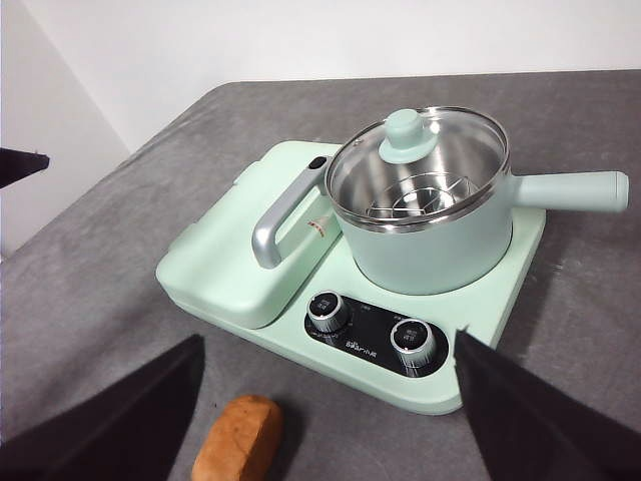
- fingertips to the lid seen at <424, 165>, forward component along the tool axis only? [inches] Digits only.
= 10.6
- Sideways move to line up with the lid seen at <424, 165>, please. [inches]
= 3.1 right
